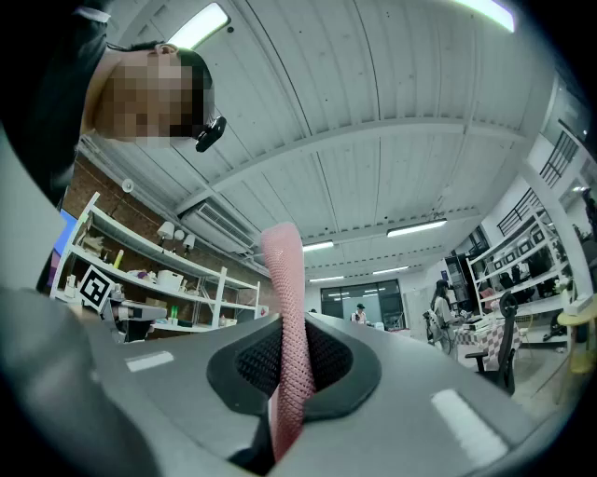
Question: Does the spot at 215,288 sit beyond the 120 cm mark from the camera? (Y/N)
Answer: Y.

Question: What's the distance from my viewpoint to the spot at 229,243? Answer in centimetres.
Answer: Roughly 261.0 cm from the viewpoint.

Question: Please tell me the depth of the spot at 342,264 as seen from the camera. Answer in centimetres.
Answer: Around 447.6 cm.

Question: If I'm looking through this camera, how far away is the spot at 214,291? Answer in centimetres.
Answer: That's 253.0 cm.

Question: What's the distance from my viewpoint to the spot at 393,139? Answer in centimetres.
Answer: It's 120.2 cm away.

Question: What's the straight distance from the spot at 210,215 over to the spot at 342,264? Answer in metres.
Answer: My estimate is 3.934 m.

